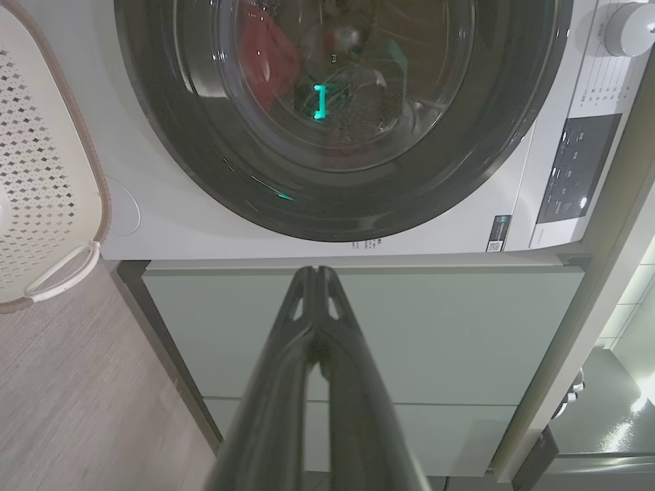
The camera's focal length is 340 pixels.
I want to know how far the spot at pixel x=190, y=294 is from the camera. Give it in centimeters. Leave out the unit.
63.8
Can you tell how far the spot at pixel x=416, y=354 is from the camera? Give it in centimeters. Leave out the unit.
67.7
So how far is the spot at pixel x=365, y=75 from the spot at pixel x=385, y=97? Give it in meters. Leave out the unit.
0.036
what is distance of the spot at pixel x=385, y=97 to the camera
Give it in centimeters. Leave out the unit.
41.9
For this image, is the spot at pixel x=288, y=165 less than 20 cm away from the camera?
No
